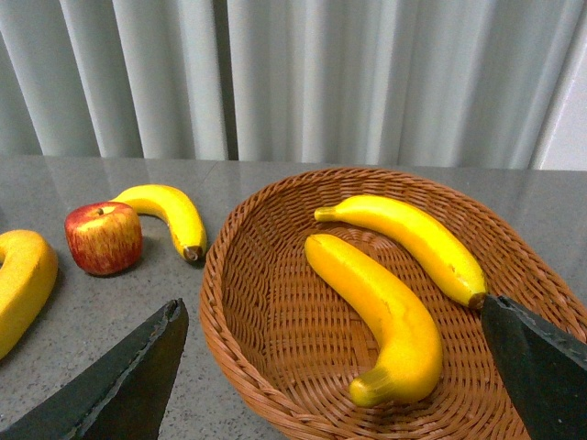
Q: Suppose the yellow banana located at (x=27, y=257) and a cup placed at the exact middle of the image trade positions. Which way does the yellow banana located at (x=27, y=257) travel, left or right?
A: right
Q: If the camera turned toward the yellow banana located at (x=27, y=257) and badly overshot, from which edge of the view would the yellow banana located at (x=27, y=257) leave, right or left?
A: right
